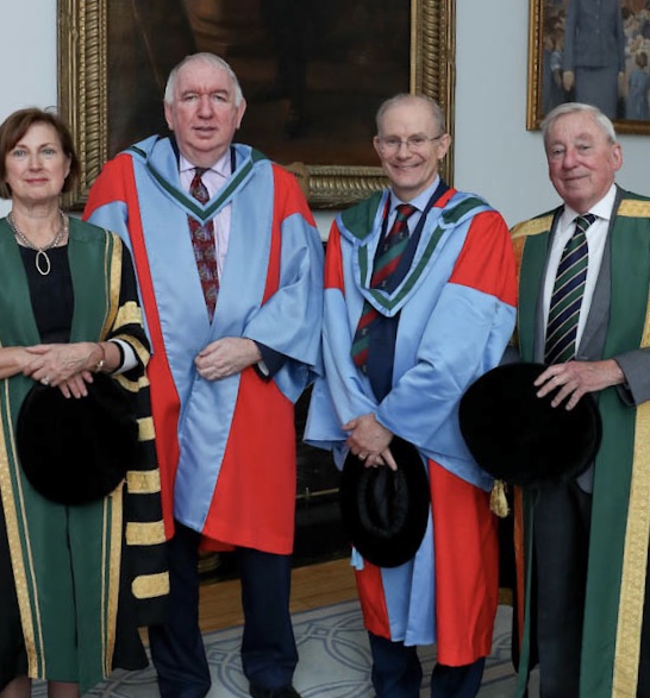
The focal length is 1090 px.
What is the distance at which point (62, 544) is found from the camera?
279 centimetres

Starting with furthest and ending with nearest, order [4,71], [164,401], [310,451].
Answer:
[310,451]
[4,71]
[164,401]

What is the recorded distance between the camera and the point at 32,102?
449 centimetres

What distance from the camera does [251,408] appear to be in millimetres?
3307

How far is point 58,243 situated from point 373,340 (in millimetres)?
913

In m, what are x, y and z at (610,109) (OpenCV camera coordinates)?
(1.64, -1.37, 6.26)

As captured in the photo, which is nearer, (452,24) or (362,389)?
(362,389)

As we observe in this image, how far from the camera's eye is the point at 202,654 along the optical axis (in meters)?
3.44

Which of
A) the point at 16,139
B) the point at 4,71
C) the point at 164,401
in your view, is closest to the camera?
the point at 16,139

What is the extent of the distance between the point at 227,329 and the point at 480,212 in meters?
0.82

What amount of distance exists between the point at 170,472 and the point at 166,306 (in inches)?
19.6

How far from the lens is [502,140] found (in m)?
5.91

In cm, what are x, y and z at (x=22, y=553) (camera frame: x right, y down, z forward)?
(-76, 52, 274)

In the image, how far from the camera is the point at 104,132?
4.59 metres

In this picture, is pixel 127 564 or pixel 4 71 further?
pixel 4 71

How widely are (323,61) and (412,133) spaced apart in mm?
2392

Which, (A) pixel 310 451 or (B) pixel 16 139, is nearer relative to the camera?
(B) pixel 16 139

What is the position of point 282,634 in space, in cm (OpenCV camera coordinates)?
(-14, 93, 350)

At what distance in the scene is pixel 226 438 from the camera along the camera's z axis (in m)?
3.27

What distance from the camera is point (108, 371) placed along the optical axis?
2.83 meters

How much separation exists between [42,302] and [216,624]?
201 centimetres

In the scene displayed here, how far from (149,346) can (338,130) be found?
8.64 ft

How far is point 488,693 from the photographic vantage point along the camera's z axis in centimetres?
362
